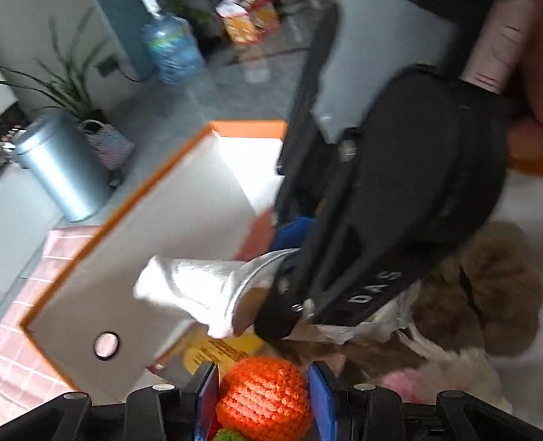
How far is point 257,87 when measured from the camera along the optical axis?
5.565ft

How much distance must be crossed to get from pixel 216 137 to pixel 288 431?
0.241 meters

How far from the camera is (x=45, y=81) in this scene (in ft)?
5.272

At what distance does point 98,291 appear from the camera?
0.251m

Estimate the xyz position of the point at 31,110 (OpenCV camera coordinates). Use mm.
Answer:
(-1079, -537, 1575)

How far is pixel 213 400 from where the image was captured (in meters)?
0.127

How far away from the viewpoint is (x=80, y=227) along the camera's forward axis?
467mm

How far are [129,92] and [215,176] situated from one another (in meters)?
2.045

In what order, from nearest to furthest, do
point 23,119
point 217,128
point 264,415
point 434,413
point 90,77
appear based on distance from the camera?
point 434,413, point 264,415, point 217,128, point 23,119, point 90,77

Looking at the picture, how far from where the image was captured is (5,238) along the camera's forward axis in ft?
4.103

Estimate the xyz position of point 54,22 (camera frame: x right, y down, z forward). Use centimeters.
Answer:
(-105.7, -102.5, 163.9)

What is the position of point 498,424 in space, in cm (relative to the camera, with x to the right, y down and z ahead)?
(5.1, 4.4, 7.1)

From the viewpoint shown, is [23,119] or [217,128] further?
[23,119]

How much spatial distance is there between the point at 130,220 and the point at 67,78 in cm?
178.2

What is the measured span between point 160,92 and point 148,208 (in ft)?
6.801

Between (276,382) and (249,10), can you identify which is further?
(249,10)

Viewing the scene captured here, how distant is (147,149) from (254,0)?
1.289 m

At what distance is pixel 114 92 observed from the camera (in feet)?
6.606

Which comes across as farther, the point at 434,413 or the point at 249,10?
the point at 249,10

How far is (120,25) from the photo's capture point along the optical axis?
198.3 cm

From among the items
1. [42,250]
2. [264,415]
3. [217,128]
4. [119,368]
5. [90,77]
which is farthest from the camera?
[90,77]

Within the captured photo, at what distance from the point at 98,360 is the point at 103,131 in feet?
4.924

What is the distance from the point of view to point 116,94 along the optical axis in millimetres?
2020
